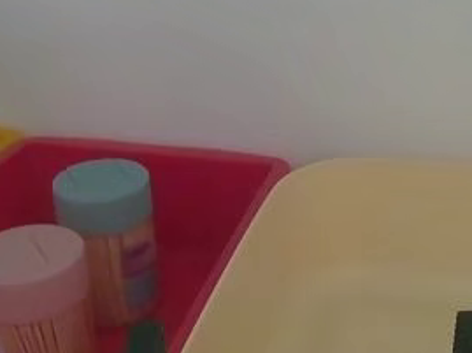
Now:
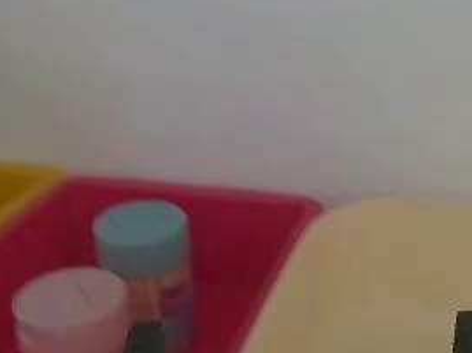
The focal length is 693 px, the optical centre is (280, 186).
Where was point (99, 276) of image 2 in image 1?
[57, 234]
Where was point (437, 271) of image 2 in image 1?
[406, 231]
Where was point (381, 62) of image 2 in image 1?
[350, 16]
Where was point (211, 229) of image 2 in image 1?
[176, 190]
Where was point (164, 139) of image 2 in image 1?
[126, 98]
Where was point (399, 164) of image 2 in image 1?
[367, 122]
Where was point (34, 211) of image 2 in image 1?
out of view
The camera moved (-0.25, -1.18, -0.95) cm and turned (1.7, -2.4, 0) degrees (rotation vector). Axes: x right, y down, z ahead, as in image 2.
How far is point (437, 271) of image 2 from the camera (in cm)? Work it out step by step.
In image 1: (406, 231)
Lens distortion: small
Corrected for the turn = (406, 231) rotated by (-1.7, 2.4, 0) degrees = (437, 252)
Parallax in y = 252 − 271 = -19 px
Pixels from centre = 252 − 186 = 66 px
Depth = (focal length × move down − pixels from centre × move ahead) / parallax = (693 × (-1.18) − 66 × (-0.95)) / (-19) = (-817.74 − (-62.7)) / (-19) = -755.04 / (-19) = 39.7 cm
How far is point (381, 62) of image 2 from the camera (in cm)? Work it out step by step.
In image 1: (350, 16)
Lens distortion: small
Corrected for the turn = (350, 16) rotated by (-1.7, 2.4, 0) degrees = (379, 37)
Parallax in y = 37 − 62 = -25 px
Pixels from centre = 37 − 186 = -149 px
Depth = (focal length × move down − pixels from centre × move ahead) / parallax = (693 × (-1.18) − (-149) × (-0.95)) / (-25) = (-817.74 − 141.55) / (-25) = -959.29 / (-25) = 38.4 cm
